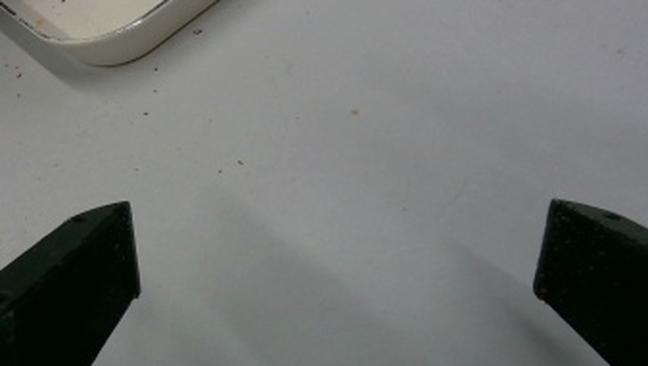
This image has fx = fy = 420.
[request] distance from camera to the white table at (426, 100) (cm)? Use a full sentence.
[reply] The white table at (426, 100) has a depth from the camera of 14.7 centimetres.
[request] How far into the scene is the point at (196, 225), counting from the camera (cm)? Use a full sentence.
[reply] The image puts the point at (196, 225) at a depth of 12.7 centimetres.
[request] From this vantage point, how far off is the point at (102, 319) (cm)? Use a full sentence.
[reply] In camera coordinates, the point at (102, 319) has a depth of 7.5 centimetres.
